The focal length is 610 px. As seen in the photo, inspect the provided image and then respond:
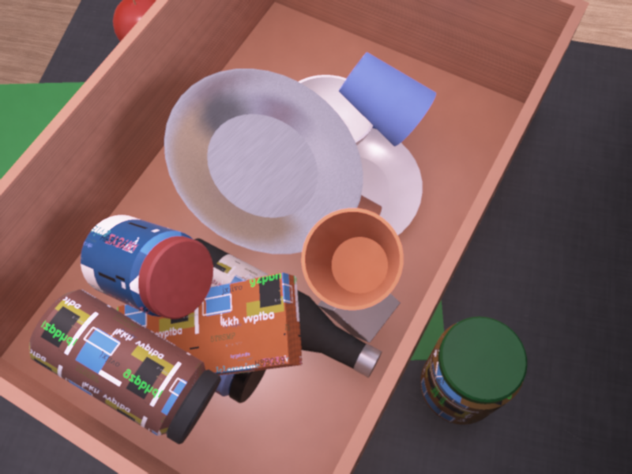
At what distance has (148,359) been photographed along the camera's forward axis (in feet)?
1.583

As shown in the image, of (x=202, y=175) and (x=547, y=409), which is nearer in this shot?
(x=202, y=175)

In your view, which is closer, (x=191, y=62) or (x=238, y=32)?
(x=191, y=62)

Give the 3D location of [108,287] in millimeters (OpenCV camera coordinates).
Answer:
(-179, 44, 531)

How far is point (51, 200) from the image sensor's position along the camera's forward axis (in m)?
0.627

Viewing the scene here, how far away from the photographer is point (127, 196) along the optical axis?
0.746 meters

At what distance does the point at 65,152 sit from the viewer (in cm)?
61.3

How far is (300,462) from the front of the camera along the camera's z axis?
2.012ft

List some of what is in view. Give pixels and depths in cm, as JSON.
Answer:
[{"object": "box", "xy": [237, 325], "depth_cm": 52.8}, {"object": "jar", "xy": [147, 266], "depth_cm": 49.4}]

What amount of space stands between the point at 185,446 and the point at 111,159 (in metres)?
0.321

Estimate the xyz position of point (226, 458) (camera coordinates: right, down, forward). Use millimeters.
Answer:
(-90, 223, 618)

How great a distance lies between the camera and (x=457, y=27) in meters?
0.731

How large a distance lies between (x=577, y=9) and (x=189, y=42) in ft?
1.397

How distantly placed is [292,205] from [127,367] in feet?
0.734

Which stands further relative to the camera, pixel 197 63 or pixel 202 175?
pixel 197 63

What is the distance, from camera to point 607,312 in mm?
669

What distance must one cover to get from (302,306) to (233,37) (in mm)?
393

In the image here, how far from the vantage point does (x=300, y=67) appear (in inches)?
32.16
